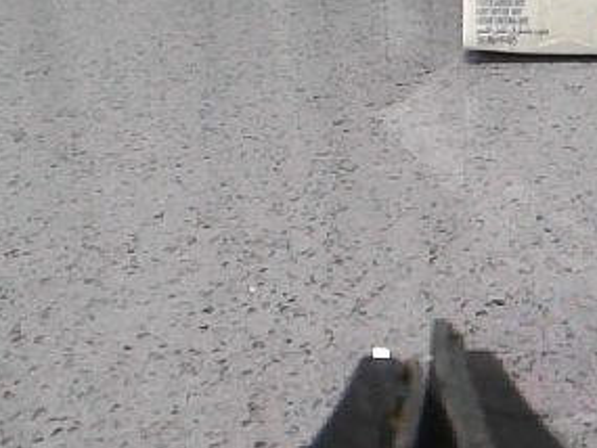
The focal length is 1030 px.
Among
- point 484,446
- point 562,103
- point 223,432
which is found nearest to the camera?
point 484,446

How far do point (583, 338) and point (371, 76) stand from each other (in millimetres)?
180

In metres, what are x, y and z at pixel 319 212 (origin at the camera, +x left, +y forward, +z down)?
(-0.006, 0.300, -0.003)

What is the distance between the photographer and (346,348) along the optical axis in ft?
0.793

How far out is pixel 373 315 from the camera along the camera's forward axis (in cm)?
25.2

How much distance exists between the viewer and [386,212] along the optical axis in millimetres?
296

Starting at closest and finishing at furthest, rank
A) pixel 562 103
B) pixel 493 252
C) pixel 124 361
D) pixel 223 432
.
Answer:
pixel 223 432 → pixel 124 361 → pixel 493 252 → pixel 562 103

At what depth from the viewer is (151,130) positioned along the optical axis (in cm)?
36.3

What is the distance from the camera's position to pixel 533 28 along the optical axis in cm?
37.7

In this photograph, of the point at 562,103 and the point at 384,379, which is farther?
the point at 562,103

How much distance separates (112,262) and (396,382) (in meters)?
0.192

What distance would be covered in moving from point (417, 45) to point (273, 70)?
6.0 cm

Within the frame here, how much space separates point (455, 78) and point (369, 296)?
0.480ft

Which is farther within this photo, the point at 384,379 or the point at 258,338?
the point at 258,338

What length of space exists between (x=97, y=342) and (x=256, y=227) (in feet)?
0.199

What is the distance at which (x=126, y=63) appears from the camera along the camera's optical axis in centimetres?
42.3

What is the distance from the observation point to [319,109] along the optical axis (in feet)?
1.202

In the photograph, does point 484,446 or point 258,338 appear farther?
point 258,338

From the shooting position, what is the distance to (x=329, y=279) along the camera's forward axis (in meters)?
0.268

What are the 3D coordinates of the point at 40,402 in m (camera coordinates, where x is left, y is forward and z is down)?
(0.055, 0.236, 0.039)

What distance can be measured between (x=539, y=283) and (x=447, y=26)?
0.660 feet

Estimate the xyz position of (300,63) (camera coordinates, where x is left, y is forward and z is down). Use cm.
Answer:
(-0.1, 40.7, -6.3)

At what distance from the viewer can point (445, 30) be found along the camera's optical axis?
42.6cm
